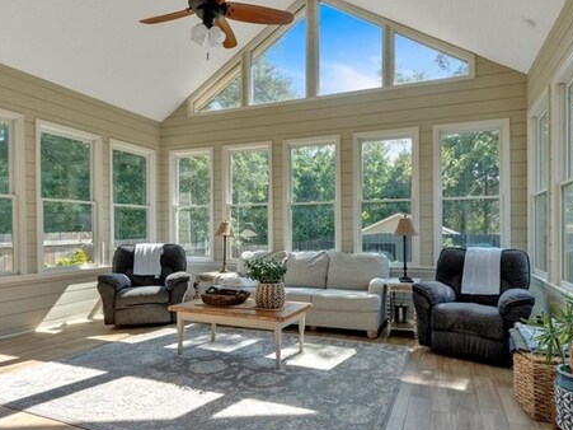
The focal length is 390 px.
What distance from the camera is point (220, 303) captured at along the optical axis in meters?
3.75

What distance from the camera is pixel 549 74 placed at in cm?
356

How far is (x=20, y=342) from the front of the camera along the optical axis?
437 cm

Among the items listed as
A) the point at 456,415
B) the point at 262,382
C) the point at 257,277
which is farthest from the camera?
the point at 257,277

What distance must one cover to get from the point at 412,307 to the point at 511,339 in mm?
1702

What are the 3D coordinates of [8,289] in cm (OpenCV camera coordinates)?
(-317, 86, 466)

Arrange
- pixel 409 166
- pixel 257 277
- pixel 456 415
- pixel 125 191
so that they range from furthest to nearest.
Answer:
1. pixel 125 191
2. pixel 409 166
3. pixel 257 277
4. pixel 456 415

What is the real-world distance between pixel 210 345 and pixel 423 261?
285cm

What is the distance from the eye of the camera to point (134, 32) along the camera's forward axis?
16.7 ft

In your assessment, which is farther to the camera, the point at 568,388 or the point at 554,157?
the point at 554,157

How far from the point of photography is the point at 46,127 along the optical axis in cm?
522

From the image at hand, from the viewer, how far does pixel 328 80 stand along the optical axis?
565cm

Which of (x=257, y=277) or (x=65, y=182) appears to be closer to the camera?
(x=257, y=277)

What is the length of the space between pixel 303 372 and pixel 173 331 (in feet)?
6.81

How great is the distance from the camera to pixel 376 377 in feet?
10.3

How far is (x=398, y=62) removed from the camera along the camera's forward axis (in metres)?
5.23

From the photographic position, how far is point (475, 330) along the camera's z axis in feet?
11.0

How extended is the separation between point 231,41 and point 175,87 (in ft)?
10.3

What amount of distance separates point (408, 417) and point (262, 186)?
4203mm

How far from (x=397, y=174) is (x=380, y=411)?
3381mm

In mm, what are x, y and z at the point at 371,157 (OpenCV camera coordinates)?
(1212, -811, 5376)

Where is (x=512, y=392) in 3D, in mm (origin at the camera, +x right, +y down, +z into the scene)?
(1710, 1338, 2738)

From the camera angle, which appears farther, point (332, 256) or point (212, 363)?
point (332, 256)
